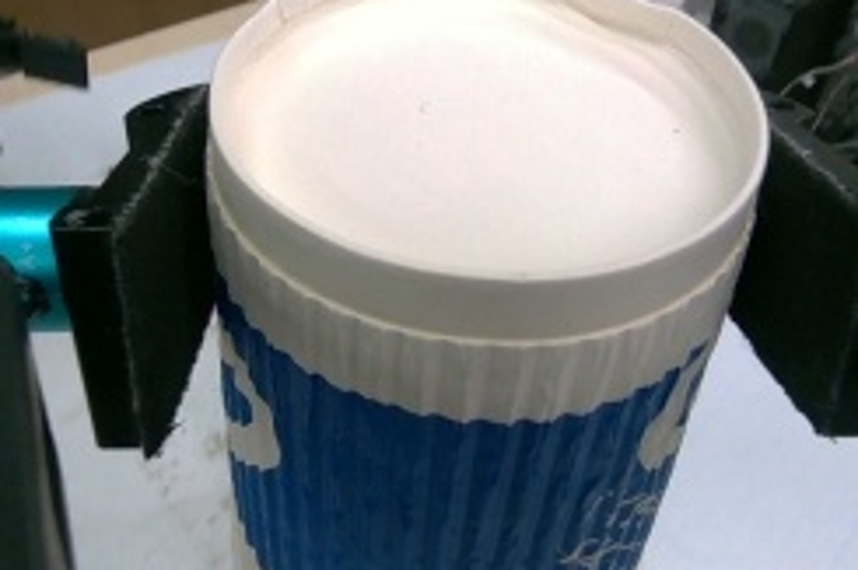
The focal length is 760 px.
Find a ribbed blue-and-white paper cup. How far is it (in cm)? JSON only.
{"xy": [488, 120], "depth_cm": 8.4}
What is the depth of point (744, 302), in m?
0.094
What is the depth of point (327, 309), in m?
0.069
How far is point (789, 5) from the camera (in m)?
1.468
